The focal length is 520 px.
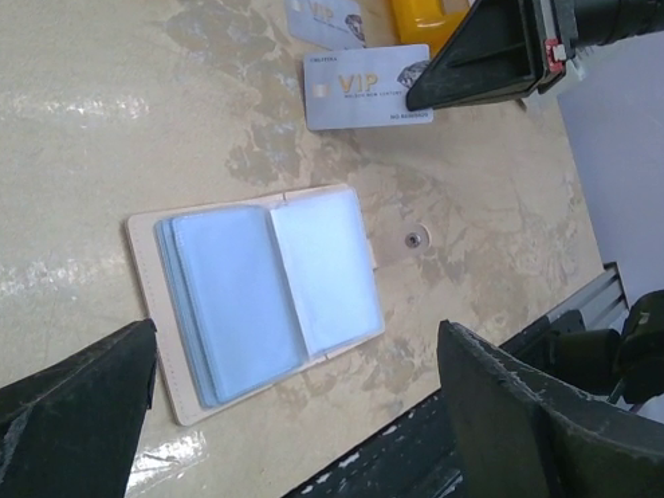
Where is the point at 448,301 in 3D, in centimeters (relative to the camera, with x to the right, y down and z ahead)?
(9.6, 4.3, 43.5)

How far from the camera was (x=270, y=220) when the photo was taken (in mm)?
300

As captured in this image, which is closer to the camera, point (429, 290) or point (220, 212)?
point (220, 212)

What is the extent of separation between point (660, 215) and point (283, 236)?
0.618m

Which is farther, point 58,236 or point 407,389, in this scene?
point 407,389

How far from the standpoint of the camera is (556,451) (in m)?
0.075

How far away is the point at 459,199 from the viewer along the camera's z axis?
48.2 cm

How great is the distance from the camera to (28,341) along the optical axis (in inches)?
8.21

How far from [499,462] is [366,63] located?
30.4 cm

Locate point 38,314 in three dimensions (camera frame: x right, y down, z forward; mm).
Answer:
(-122, 27, 213)

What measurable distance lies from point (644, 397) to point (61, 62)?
491 millimetres

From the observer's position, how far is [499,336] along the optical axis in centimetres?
48.6

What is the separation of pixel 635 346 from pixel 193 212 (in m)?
0.386

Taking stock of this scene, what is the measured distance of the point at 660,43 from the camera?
2.170 feet

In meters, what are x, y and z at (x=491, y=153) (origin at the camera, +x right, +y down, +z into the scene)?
(0.167, -0.100, 0.551)

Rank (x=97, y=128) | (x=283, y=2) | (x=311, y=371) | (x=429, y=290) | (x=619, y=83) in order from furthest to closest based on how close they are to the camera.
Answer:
(x=619, y=83) → (x=429, y=290) → (x=283, y=2) → (x=311, y=371) → (x=97, y=128)

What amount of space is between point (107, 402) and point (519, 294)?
1.591 ft

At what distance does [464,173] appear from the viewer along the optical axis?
50.0cm

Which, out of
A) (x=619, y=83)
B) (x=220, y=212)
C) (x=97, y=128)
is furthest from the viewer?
(x=619, y=83)

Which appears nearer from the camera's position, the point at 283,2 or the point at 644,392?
the point at 283,2

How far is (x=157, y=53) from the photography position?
0.918 feet

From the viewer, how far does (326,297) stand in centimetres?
31.6

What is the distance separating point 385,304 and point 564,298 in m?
0.332
